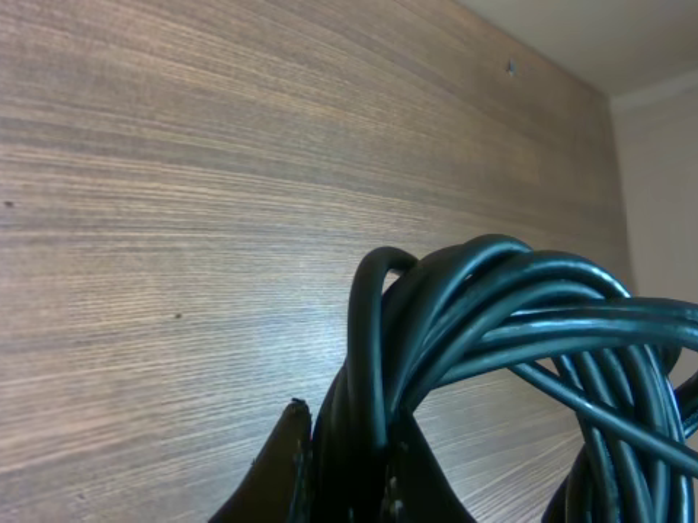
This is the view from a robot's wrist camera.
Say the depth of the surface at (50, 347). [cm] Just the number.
22.7
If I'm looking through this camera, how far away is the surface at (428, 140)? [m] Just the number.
0.453
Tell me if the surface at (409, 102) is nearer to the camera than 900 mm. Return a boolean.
True
